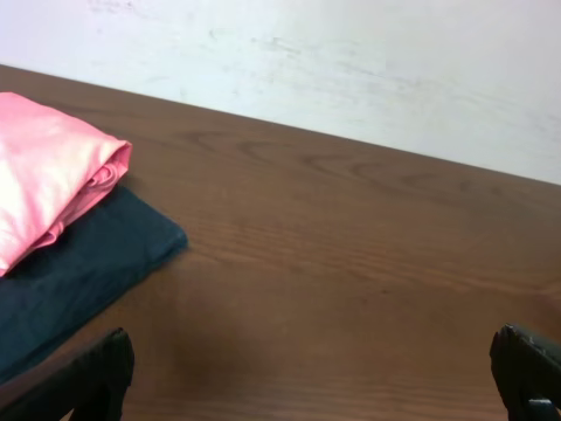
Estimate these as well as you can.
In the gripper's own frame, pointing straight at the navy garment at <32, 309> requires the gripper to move down.
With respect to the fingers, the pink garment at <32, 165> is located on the left.
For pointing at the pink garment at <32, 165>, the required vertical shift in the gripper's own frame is down.
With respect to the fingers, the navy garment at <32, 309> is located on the left.
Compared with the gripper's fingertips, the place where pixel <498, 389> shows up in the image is lower.
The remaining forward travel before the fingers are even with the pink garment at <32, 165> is 232 millimetres.
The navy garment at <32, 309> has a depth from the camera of 298 millimetres.
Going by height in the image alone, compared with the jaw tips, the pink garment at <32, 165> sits higher.
